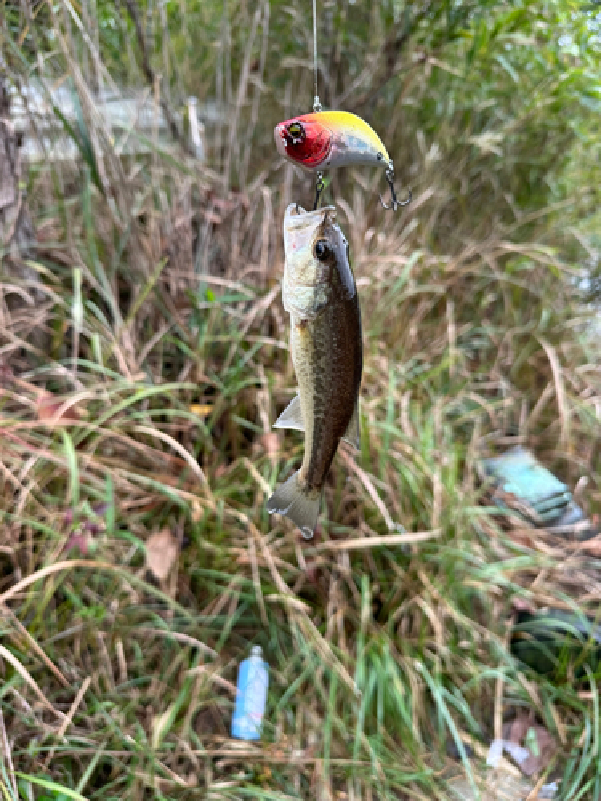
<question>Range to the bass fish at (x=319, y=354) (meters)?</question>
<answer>The depth is 0.325 m.</answer>
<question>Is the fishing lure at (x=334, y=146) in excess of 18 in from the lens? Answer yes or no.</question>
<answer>No.</answer>
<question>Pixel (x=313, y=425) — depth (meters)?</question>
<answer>Its depth is about 0.344 m.</answer>
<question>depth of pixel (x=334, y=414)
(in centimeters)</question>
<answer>That's 33.6 cm.</answer>
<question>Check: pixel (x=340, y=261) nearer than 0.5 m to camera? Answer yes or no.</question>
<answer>Yes.</answer>
